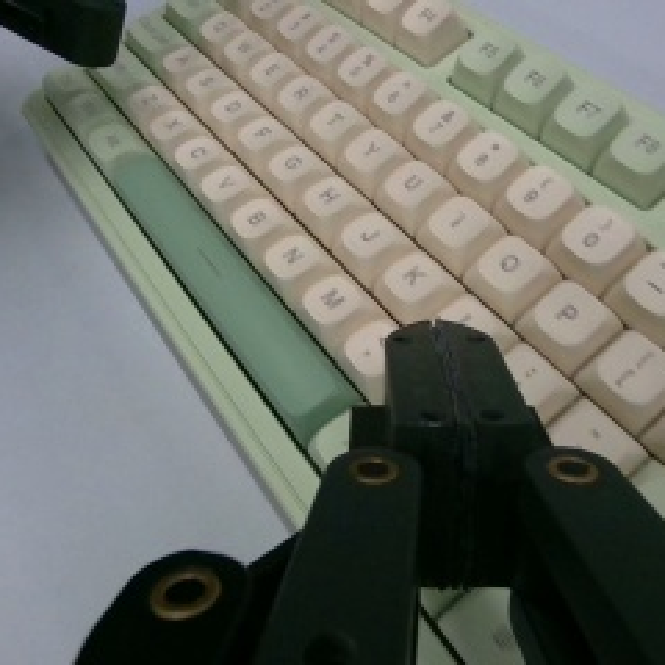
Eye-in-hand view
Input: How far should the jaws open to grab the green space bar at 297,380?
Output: 0.7 inches
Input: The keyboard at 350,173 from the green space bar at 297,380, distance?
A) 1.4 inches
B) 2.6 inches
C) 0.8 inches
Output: B
